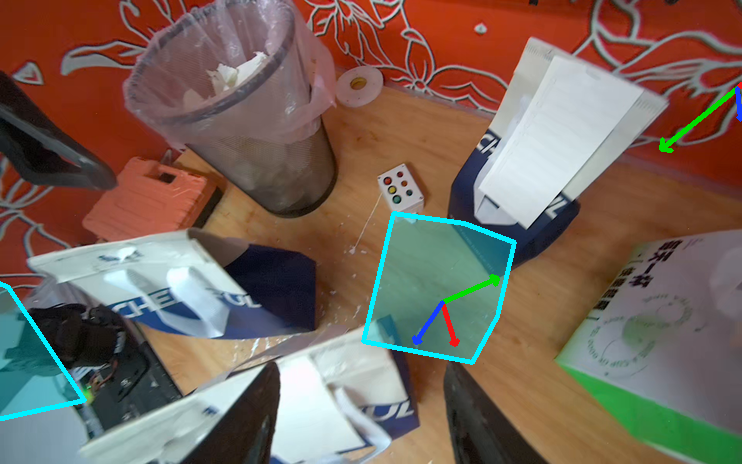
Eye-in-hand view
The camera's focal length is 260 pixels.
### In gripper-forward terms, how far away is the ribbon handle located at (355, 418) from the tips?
5.6 cm

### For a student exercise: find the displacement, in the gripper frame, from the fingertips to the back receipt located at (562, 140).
right by 18.3 cm / up by 4.7 cm / forward by 18.8 cm

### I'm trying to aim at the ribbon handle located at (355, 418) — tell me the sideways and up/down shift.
left by 0.7 cm / down by 12.7 cm

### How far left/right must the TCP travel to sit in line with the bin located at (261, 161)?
left by 15.2 cm

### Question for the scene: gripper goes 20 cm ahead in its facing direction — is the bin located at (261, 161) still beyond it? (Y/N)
Y

